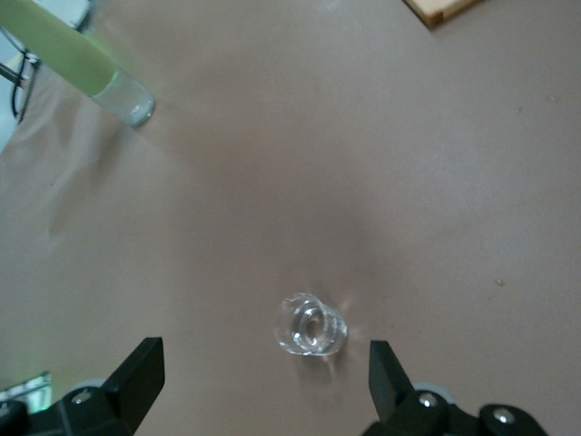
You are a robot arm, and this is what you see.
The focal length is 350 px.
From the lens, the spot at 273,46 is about 21.0 in away.
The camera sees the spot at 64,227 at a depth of 23.6 in.
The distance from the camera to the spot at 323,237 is 14.6 in.
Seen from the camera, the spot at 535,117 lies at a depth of 12.6 in.
